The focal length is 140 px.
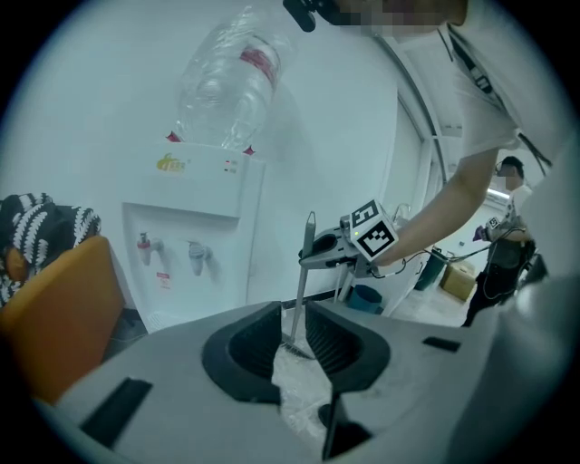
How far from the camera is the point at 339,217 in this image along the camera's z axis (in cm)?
90.6

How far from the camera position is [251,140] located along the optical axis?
0.294 metres

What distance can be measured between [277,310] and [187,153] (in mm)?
244

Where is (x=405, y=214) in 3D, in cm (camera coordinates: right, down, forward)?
(123.1, -19.0, 122.9)

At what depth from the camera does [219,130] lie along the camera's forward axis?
23.3 centimetres

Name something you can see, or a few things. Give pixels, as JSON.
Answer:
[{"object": "pole", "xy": [304, 281]}]

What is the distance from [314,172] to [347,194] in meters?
0.319

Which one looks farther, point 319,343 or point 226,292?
point 226,292

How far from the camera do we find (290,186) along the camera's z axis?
67.5cm

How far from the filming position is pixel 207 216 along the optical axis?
0.225 metres

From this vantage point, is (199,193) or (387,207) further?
(387,207)

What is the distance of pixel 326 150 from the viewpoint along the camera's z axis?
0.706 metres

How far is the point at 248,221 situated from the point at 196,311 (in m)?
0.275

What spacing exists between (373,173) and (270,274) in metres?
1.095

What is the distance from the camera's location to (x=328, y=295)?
117.5 cm

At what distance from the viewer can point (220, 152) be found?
179mm

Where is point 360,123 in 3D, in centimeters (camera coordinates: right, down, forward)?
(48.1, -76.5, 75.7)

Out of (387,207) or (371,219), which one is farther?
(387,207)
